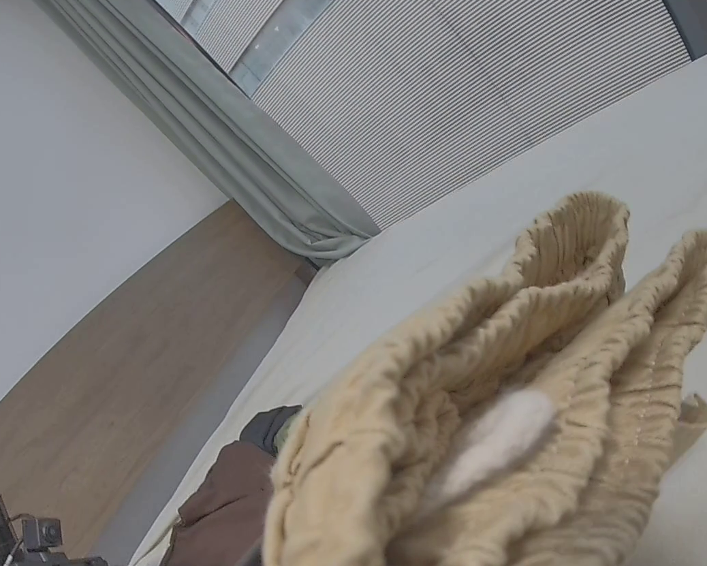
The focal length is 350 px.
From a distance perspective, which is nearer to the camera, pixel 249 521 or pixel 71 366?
pixel 249 521

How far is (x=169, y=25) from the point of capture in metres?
1.071

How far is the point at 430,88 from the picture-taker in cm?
108.7

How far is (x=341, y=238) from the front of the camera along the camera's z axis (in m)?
1.368

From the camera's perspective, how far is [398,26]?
100.9cm

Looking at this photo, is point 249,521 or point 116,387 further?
point 116,387

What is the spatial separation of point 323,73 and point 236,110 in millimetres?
329

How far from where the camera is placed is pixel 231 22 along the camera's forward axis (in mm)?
1137

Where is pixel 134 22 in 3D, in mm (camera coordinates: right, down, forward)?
(-806, -998, 1034)

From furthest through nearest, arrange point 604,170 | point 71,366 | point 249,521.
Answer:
1. point 71,366
2. point 604,170
3. point 249,521

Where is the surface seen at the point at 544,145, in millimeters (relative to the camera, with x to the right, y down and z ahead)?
(530, -392, 895)

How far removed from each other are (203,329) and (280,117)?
84.1 cm

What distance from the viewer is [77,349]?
782mm

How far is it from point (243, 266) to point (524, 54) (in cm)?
117.5

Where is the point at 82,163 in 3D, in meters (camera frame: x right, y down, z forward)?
(-0.952, -0.444, 1.042)

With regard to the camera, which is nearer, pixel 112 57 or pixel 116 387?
pixel 116 387

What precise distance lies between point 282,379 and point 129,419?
0.437 m

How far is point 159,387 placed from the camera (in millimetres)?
886

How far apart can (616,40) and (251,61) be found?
1.235m

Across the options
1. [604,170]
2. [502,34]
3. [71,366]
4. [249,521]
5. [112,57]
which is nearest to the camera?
[249,521]

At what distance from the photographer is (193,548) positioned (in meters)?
0.424

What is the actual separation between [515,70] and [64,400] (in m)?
1.582

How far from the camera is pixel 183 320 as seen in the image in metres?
1.026
